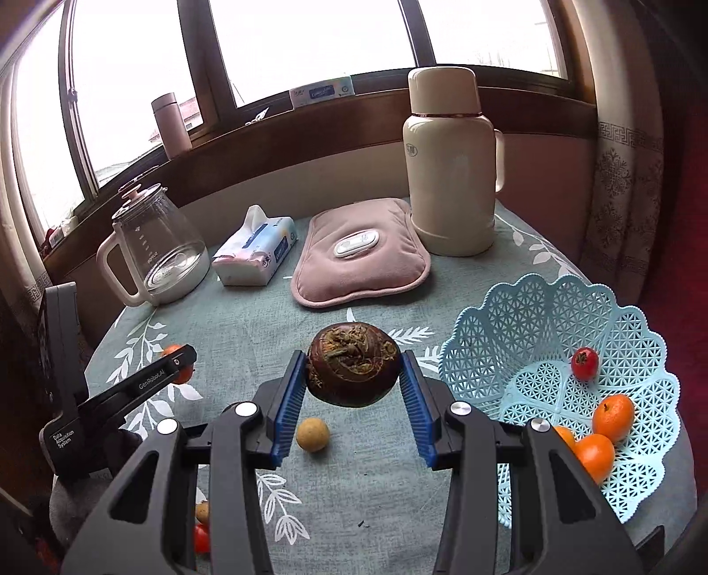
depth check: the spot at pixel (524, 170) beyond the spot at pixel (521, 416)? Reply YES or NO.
YES
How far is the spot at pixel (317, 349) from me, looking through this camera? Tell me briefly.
Close to 11.3 cm.
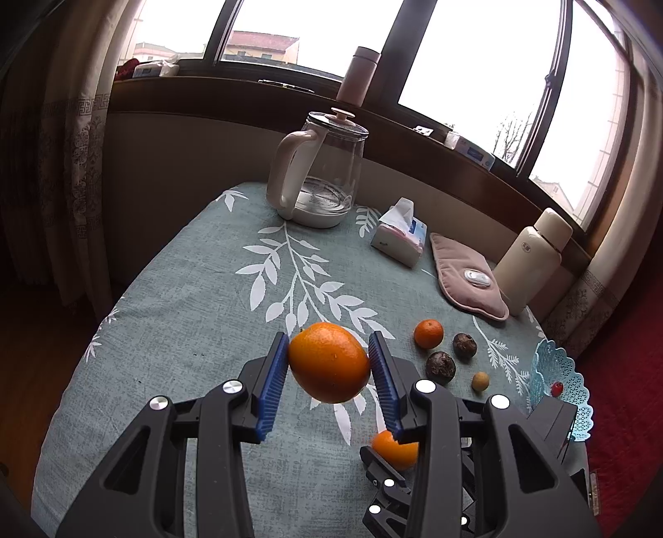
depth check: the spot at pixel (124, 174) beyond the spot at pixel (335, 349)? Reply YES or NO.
YES
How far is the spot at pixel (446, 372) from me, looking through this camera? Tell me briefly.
Close to 26.3 cm.
